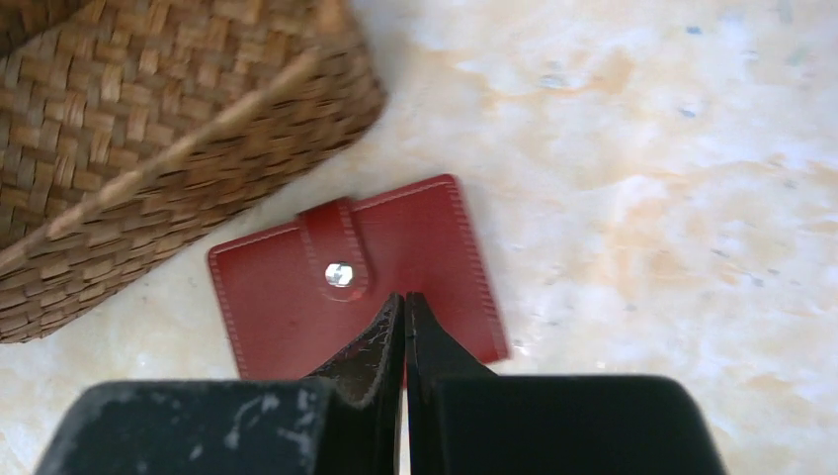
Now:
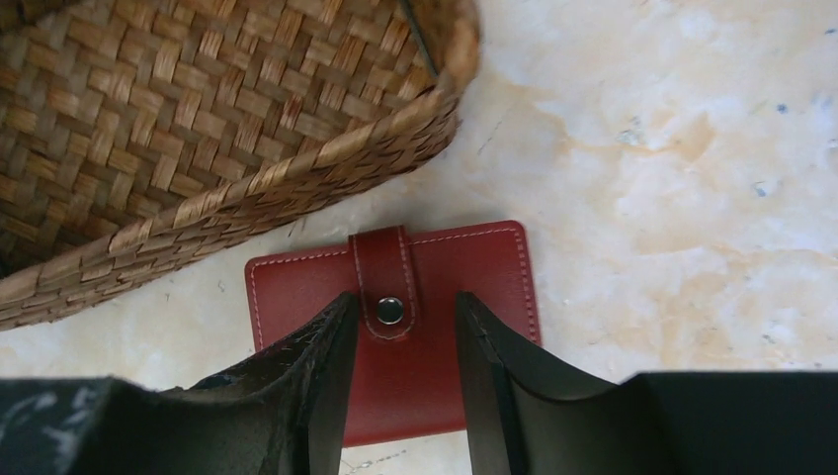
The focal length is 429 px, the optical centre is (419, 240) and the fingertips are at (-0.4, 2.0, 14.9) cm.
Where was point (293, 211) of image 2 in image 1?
[237, 195]
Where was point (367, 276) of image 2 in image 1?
[315, 246]
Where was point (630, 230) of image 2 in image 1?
[567, 169]
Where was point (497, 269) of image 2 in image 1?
[437, 222]
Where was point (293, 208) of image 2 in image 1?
[234, 191]
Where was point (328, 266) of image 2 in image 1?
[282, 244]
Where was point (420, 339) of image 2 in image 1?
[375, 297]
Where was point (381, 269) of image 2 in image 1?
[328, 238]
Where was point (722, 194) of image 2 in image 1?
[650, 121]
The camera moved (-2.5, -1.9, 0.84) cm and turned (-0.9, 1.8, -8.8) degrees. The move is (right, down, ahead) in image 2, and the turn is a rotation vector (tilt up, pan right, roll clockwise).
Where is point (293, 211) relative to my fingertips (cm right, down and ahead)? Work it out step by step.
In image 1: (237, 195)
Lens distortion: small
Corrected for the turn = (237, 195) rotated by (0.9, -1.8, 8.8) degrees = (230, 159)
Shift in x = 230 - 293 = -63 px
Pixels from centre = 230 - 419 = -189 px
Depth = (focal length * move right - pixels from centre * move ahead) / shift = (429 * (-2.5) - (-189) * 0.84) / (-63) = (-1072.5 - (-158.76)) / (-63) = -913.74 / (-63) = 14.5 cm
Right of the camera = (x - centre x) * depth / focal length = (293 - 419) * 14.5 / 429 = -4.3 cm
Down from the camera = (y - centre y) * depth / focal length = (211 - 240) * 14.5 / 429 = -1.0 cm
From the fingertips = (right, down, depth) - fingertips = (-4.3, -1.0, 14.5) - (-0.4, 2.0, 14.9) = (-3.9, -3.0, -0.4) cm
Is that point where the fingertips would close? no
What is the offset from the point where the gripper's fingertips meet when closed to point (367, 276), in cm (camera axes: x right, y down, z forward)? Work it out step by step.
In image 1: (315, 246)
Lens distortion: small
Corrected for the turn = (315, 246) rotated by (0.9, -1.8, 8.8) degrees = (301, 222)
Shift in x = 301 - 367 = -66 px
Pixels from centre = 301 - 419 = -118 px
Depth = (focal length * move right - pixels from centre * move ahead) / shift = (429 * (-2.5) - (-118) * 0.84) / (-66) = (-1072.5 - (-99.12)) / (-66) = -973.38 / (-66) = 14.7 cm
Right of the camera = (x - centre x) * depth / focal length = (367 - 419) * 14.7 / 429 = -1.8 cm
Down from the camera = (y - centre y) * depth / focal length = (276 - 240) * 14.7 / 429 = 1.2 cm
From the fingertips = (right, down, depth) - fingertips = (-1.8, 1.2, 14.7) - (-0.4, 2.0, 14.9) = (-1.4, -0.8, -0.2) cm
Is that point where the fingertips would close? yes
